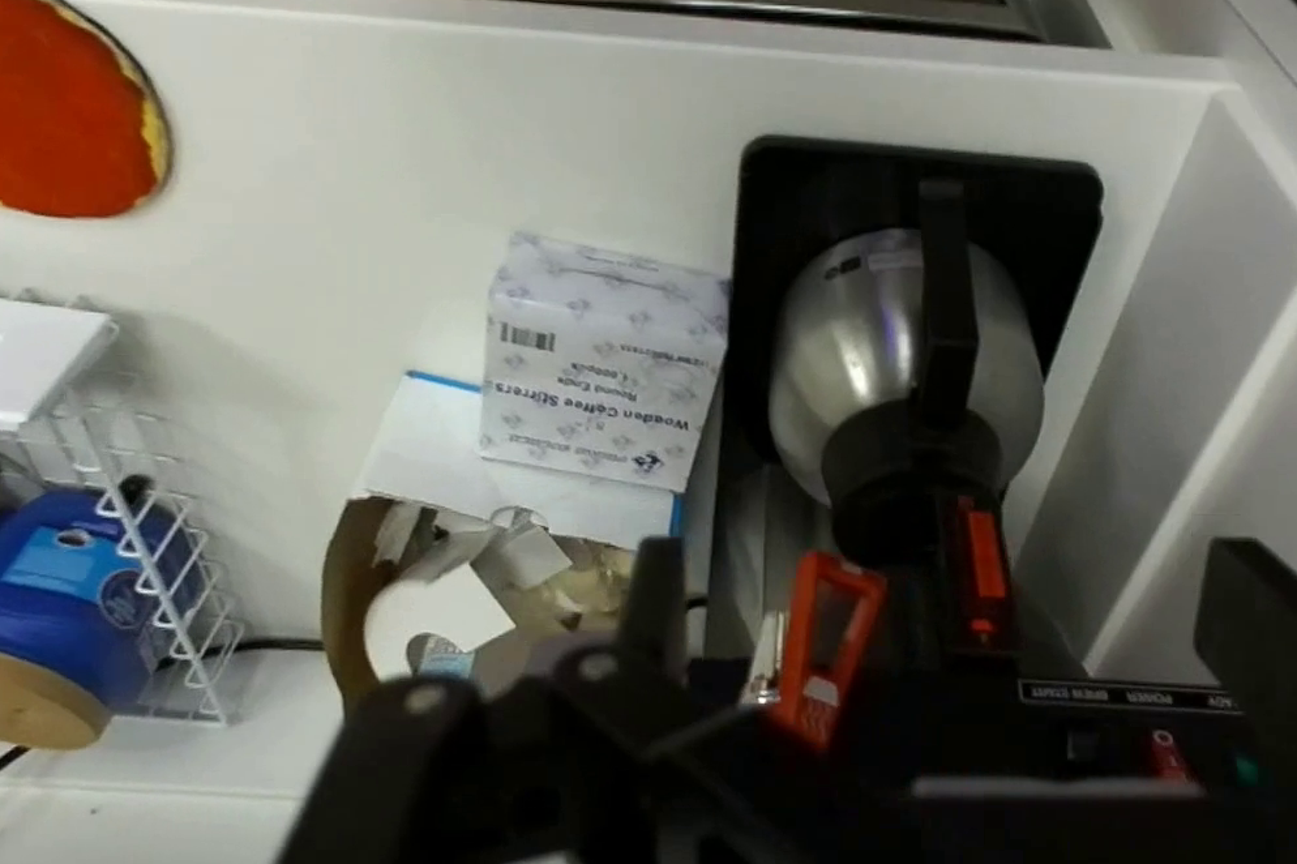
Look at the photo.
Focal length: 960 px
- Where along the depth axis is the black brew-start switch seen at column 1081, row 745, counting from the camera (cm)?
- 31.2 cm or so.
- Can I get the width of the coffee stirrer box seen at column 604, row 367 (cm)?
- 14.2 cm
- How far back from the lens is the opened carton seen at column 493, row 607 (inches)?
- Depth: 28.3 in.
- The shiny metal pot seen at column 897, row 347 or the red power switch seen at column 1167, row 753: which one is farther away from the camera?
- Probably the shiny metal pot.
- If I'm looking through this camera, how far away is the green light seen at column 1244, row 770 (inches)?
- I'd say 12.3 in.
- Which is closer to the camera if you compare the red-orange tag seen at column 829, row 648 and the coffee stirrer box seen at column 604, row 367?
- The red-orange tag is nearer the lens.
